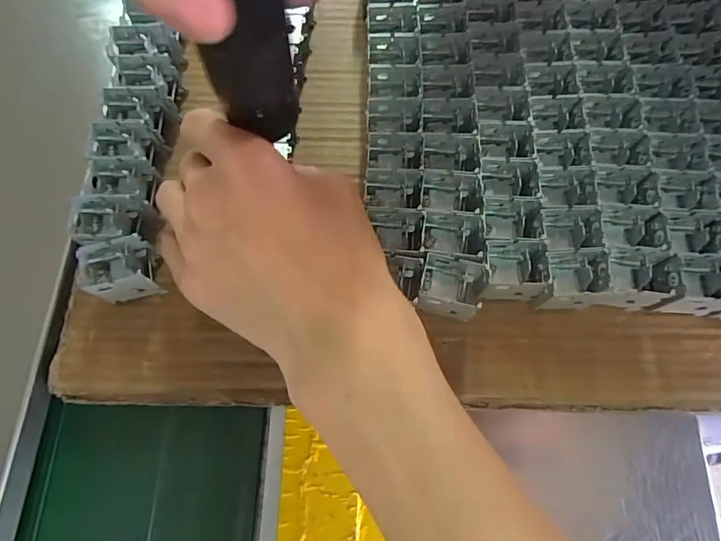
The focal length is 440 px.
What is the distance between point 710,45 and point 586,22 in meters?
0.070

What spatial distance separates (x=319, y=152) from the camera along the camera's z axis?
10.69 inches

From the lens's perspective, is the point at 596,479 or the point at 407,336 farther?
the point at 596,479

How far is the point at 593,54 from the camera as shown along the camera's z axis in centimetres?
26.8

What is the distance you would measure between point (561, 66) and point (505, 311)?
0.146m

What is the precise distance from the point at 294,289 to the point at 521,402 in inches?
5.30

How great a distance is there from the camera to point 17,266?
1.295ft

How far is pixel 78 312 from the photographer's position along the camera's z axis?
239 mm

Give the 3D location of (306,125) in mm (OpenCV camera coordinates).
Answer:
(-34, -91, 277)

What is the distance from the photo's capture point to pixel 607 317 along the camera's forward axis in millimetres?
238

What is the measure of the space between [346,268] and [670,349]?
0.183 m

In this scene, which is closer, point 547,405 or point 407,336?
point 407,336

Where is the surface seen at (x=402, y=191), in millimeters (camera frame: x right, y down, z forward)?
(24, -44, 245)

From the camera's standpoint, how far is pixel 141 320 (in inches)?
9.41

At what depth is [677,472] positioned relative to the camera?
0.733 ft

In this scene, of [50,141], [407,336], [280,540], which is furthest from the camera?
[50,141]

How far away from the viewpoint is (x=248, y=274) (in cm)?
17.2

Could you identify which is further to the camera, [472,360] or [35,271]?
[35,271]

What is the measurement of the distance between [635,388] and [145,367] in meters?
0.252

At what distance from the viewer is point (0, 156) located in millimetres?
374

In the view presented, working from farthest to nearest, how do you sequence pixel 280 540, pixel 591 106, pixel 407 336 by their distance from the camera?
pixel 591 106
pixel 280 540
pixel 407 336

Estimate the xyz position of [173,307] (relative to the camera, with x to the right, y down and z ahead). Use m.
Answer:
(-0.102, 0.020, 0.242)

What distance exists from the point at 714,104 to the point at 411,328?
0.227 meters
